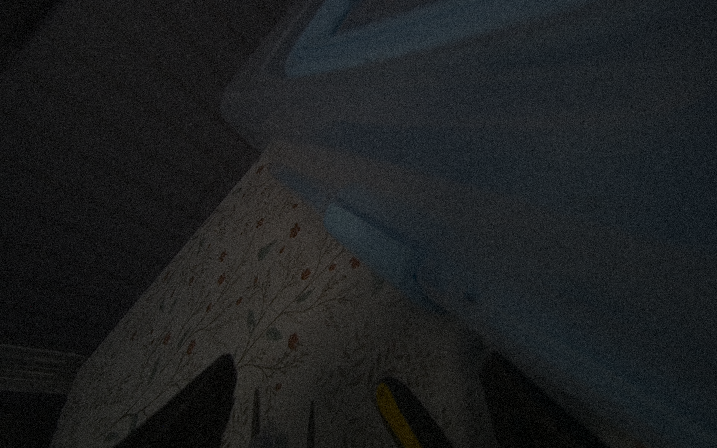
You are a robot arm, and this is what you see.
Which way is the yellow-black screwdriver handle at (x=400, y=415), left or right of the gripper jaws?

right

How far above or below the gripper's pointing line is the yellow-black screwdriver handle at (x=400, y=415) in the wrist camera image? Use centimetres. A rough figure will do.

down by 4 centimetres

